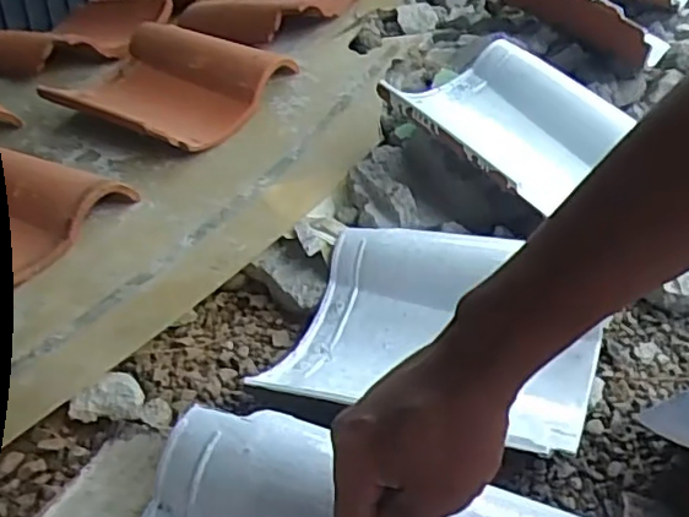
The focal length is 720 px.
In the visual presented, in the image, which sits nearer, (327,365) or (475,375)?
(475,375)

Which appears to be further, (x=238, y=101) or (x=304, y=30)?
(x=304, y=30)

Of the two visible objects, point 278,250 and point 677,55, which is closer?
point 278,250

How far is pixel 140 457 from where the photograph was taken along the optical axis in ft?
1.959

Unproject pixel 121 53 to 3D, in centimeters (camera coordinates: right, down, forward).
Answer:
(-43.3, -40.0, 139.6)

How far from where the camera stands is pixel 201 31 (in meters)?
1.323

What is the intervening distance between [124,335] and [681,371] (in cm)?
62.5

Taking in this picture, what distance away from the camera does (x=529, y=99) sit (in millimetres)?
1066

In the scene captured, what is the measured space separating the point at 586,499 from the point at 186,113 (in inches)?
33.34

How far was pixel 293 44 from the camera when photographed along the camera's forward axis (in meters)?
1.329

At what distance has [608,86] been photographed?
4.299 ft

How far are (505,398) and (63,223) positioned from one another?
2.488 ft

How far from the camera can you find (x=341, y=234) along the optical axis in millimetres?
894

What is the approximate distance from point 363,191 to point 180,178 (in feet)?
0.956

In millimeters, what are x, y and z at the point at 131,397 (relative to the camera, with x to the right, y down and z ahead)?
(-227, 148, 765)

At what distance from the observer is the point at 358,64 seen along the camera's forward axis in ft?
4.258

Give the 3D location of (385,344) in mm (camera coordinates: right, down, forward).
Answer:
(46, 96, 800)

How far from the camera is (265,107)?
1.208 m

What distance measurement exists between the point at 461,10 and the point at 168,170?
29.61 inches

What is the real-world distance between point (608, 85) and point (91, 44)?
0.977 m

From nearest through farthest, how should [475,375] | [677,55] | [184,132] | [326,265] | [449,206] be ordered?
[475,375] → [326,265] → [449,206] → [184,132] → [677,55]

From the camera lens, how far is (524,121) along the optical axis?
3.463 ft

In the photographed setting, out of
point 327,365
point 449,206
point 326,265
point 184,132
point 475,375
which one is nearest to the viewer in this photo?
point 475,375
